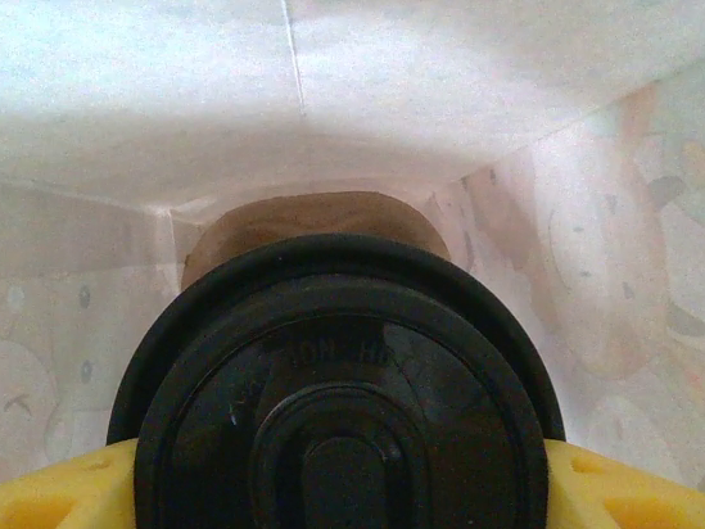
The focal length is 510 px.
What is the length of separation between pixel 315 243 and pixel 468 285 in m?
0.028

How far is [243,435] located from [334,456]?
0.046ft

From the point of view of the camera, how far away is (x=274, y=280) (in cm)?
8.6

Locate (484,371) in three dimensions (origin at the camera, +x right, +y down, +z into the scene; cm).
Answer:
(2.0, 1.6, 7.6)

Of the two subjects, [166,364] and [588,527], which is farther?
[166,364]

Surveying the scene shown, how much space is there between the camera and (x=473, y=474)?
7.6 cm

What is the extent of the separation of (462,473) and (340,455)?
2.0 cm

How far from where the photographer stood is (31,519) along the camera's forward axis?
0.221 feet

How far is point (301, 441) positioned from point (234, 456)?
0.011 m

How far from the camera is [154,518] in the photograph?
0.237ft

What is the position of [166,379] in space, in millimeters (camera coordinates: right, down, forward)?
(-27, 17, 73)

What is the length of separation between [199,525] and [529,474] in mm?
50

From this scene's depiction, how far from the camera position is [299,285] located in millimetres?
76

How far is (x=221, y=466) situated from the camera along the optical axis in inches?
2.91

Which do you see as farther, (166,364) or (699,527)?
(166,364)

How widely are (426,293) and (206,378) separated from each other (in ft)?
0.131

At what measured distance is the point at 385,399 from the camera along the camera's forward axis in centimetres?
7.3

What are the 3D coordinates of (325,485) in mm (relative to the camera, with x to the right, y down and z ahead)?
(-4, 31, 71)

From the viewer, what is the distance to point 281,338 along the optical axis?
0.242 ft

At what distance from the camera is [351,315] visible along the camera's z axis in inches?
2.92
